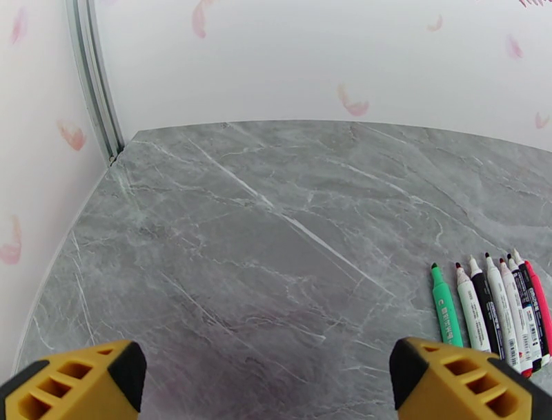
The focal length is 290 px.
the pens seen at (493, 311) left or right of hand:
right
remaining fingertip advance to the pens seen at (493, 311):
6 centimeters
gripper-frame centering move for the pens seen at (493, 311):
right by 18 centimeters, down by 6 centimeters
